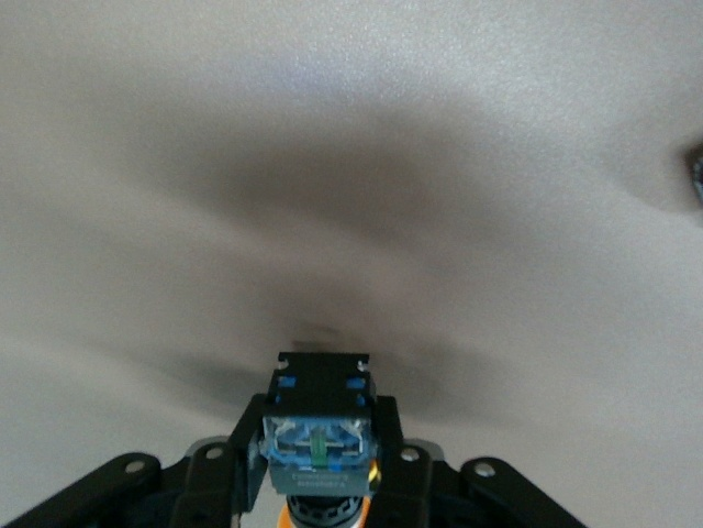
The distance from the camera to the button seen at 317,439 is 0.129m.
Looking at the spot at pixel 177,25 and the spot at pixel 425,494, the camera sits closer to the spot at pixel 425,494.
Along the camera's viewing axis, the spot at pixel 207,164 is 0.141m out.
The z-distance from the camera to the spot at pixel 455,487 is 0.109m.
Measured point to point, the spot at pixel 453,492 and the button seen at 317,439 are 0.042m apart.
The camera is separated from the spot at pixel 481,447 by 0.170m.
